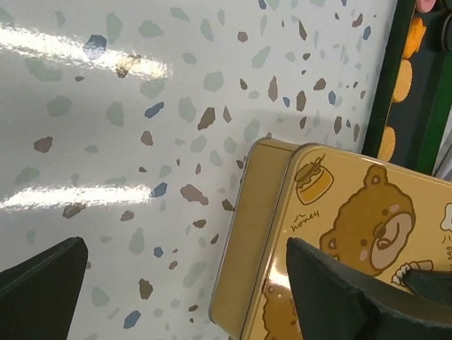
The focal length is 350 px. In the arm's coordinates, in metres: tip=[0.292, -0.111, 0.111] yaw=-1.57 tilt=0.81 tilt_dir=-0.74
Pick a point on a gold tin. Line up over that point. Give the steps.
Gold tin: at (388, 219)
Spot straight below the gripper: (101, 190)
Offset right in the picture ~ 0.201 m
Offset up in the picture ~ -0.035 m
Picture right, in the arm's axes = (cos(yaw), sin(yaw)) = (cos(-1.57), sin(-1.57)) = (0.001, -1.000)
Picture up, in the arm's axes = (-sin(yaw), cos(yaw)) = (1.000, 0.001)
Move = offset right * picture right + offset up * picture up = 0.201 * (0.001, -1.000) + (-0.035) * (1.000, 0.001) = (-0.035, -0.201) m
New position = tip + move = (0.292, -0.111) + (-0.035, -0.201) = (0.257, -0.312) m
Distance to move = sqrt((-0.035)**2 + (-0.201)**2) = 0.204 m
Lined up before moving (within 0.02 m)? 0.204 >= 0.02, so no
